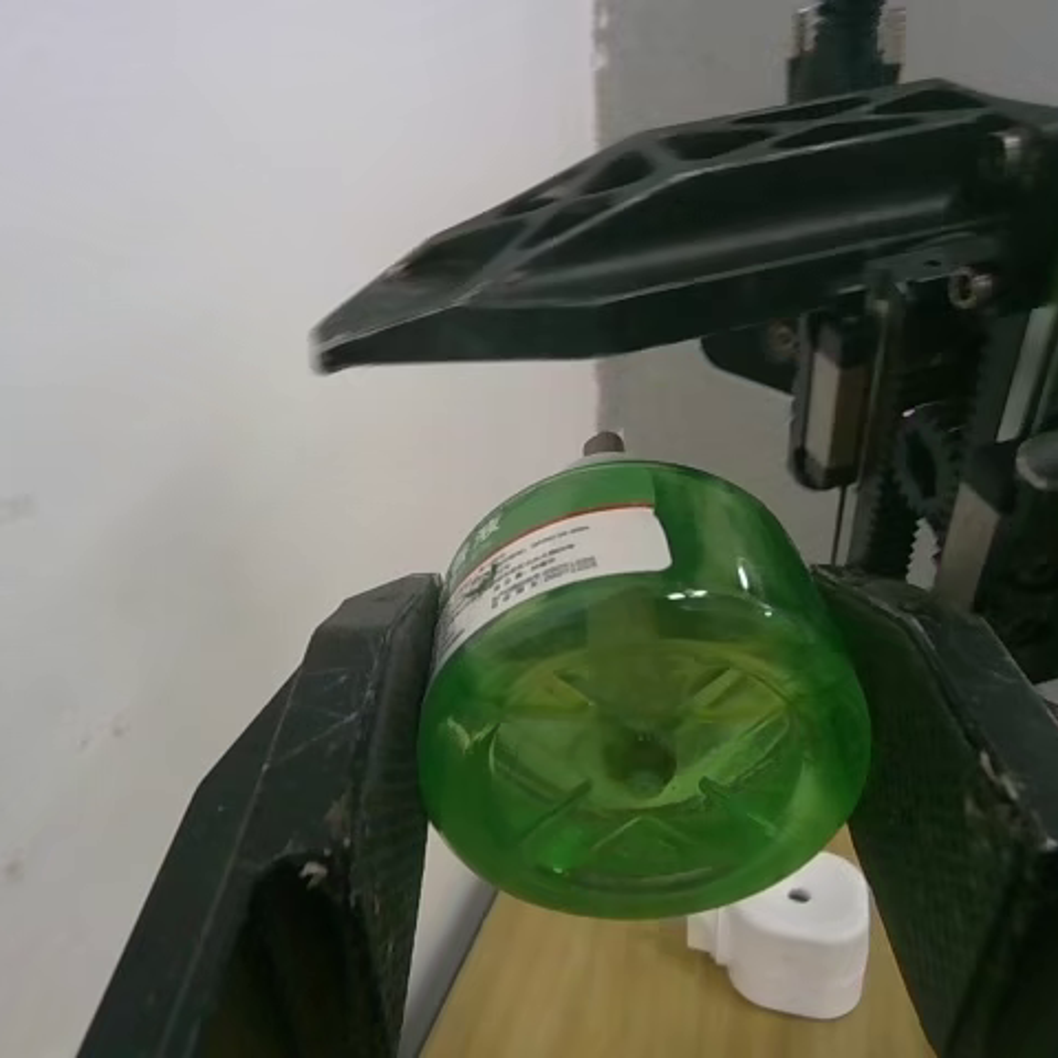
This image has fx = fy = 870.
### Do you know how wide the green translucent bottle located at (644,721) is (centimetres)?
3.9 centimetres

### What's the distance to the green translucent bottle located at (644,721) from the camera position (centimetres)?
7.8 centimetres

